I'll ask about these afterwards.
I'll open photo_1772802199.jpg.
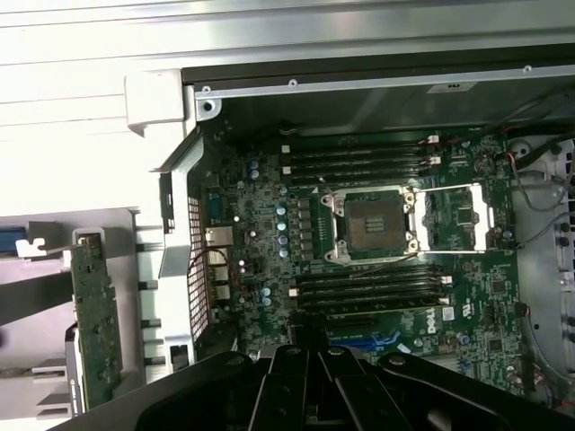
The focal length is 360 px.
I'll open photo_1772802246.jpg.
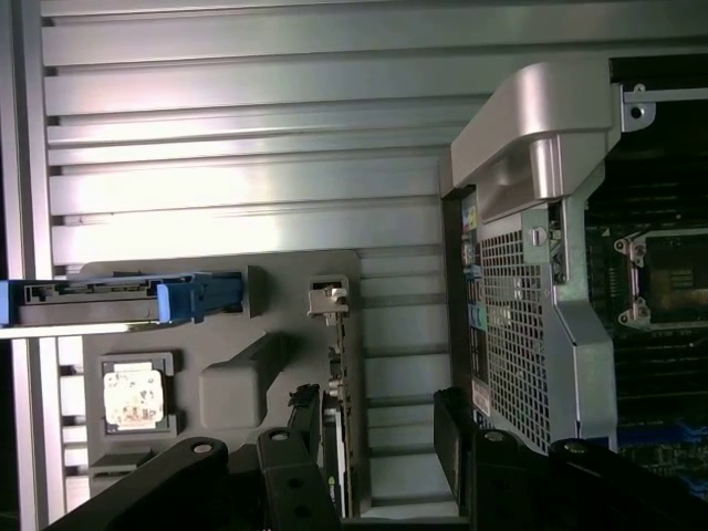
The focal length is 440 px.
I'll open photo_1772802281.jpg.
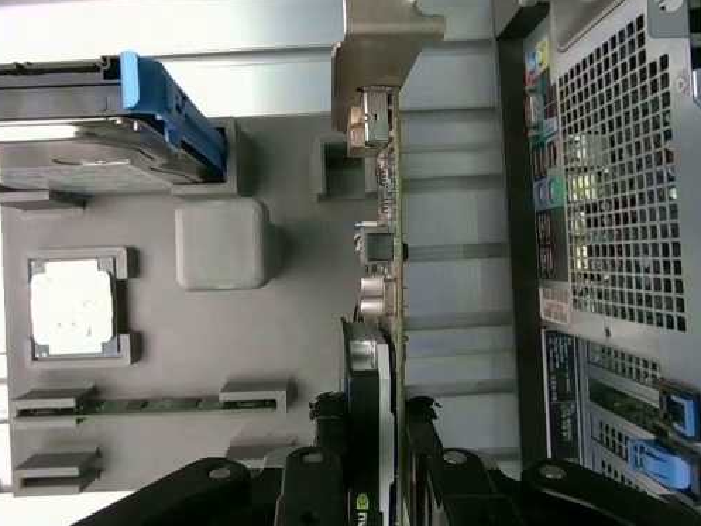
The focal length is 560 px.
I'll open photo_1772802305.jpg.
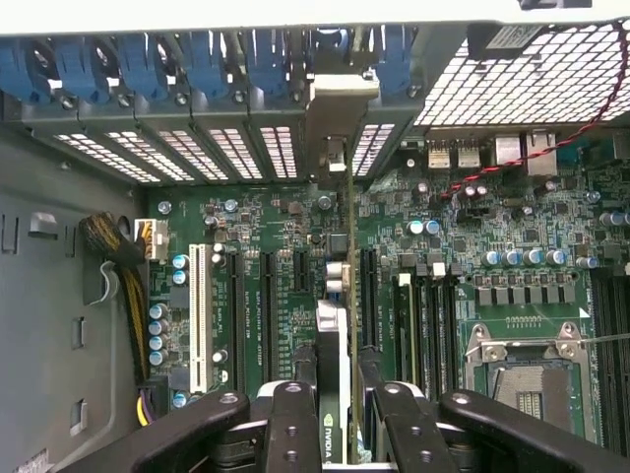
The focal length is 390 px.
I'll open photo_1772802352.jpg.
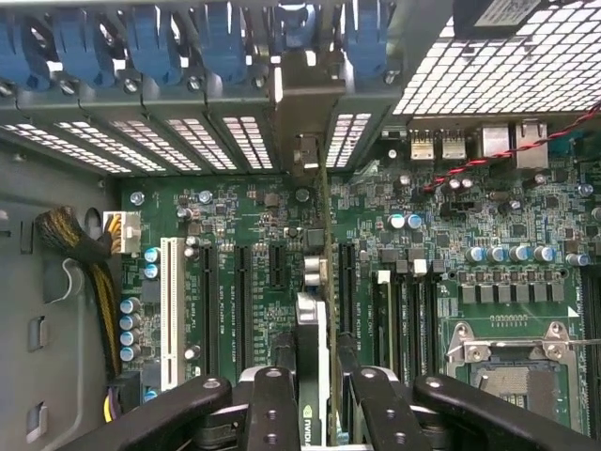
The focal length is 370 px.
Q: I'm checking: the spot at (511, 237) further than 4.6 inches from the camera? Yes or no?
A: Yes
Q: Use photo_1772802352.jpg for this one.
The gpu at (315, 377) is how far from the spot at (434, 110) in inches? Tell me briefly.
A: About 5.5 inches, straight-line.
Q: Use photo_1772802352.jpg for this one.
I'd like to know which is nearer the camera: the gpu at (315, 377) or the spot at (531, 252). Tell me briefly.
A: The gpu at (315, 377).
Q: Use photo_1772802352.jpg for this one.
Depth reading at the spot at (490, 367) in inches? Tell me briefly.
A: Maybe 8.5 inches.
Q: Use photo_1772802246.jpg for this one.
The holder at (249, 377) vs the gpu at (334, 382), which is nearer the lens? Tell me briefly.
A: The holder is closer to the camera.
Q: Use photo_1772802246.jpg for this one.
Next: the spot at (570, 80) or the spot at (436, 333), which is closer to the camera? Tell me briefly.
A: The closer one is the spot at (570, 80).
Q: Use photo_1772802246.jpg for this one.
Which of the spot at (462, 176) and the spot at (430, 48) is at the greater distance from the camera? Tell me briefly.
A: The spot at (430, 48), it's more distant.
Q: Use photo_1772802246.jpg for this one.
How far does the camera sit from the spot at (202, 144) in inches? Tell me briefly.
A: Approximately 13.6 inches.
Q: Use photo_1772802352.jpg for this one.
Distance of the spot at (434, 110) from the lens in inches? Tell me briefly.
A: Estimated at 7.3 inches.
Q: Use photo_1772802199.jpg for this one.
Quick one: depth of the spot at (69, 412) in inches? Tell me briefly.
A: About 13.1 inches.
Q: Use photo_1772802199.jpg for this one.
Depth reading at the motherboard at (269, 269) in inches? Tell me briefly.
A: Roughly 13.7 inches from the viewpoint.
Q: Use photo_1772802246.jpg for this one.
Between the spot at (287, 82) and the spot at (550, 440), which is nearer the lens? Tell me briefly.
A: The spot at (550, 440) sits closer.
